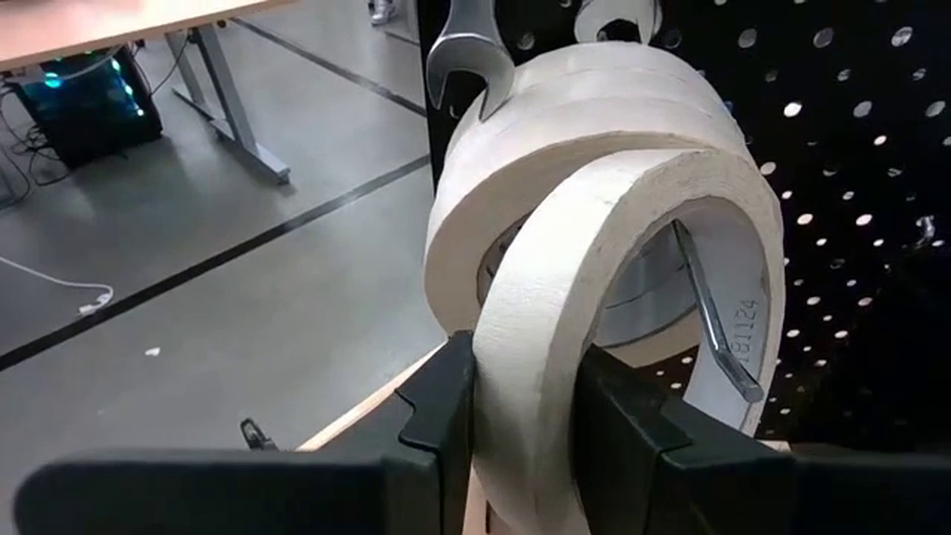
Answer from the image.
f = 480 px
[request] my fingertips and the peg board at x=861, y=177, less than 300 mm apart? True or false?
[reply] true
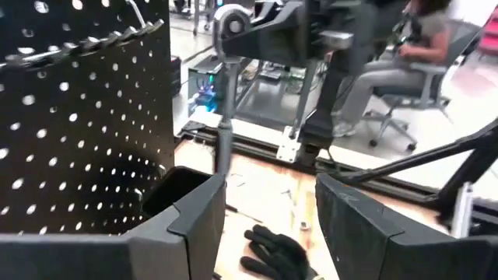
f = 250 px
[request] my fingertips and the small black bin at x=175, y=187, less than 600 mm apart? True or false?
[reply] true
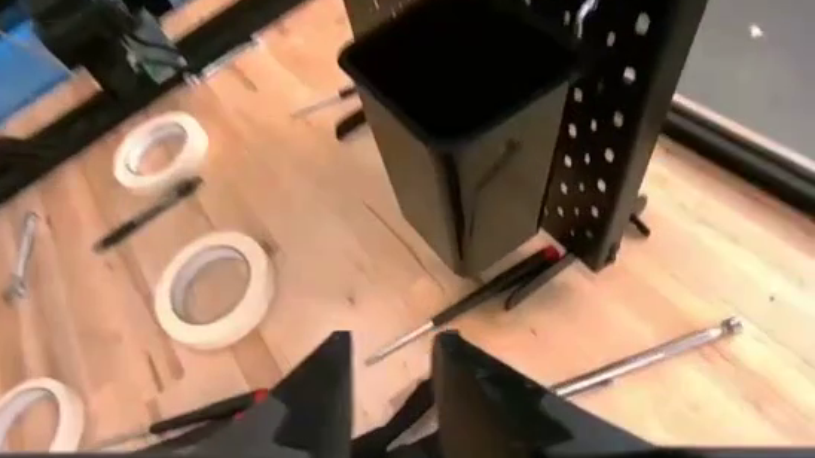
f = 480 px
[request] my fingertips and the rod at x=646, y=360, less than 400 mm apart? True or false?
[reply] true
